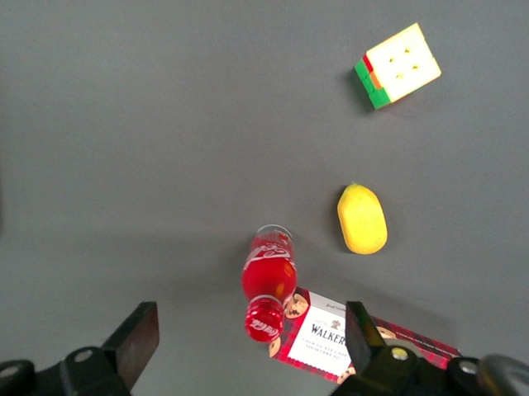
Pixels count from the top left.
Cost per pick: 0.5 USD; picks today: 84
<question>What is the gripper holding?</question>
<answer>The gripper is open and doesn't appear to be holding anything.</answer>
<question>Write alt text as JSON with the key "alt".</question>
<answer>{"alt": "Red bottle, Walkers box, yellow object and colourful cube on a grey surface, seen past a black gripper"}</answer>
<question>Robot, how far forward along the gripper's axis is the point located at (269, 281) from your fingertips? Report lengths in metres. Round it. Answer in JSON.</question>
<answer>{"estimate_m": 0.11}</answer>
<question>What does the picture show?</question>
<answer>An open black gripper is above a grey surface with a red bottle, a red Walkers box, a rounded yellow object and a colourful cube-shaped block.</answer>
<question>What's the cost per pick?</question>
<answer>0.5 USD</answer>
